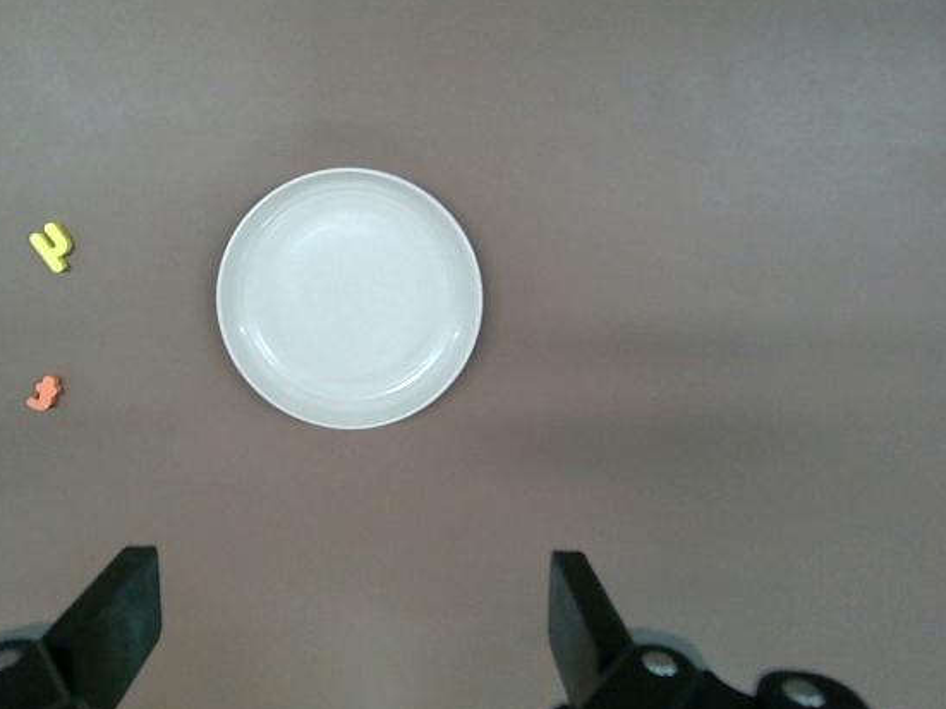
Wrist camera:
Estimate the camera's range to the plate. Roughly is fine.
Around 52 centimetres.
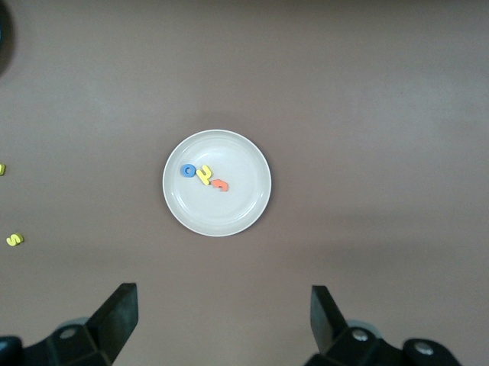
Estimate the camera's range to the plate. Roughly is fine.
Around 57 centimetres.
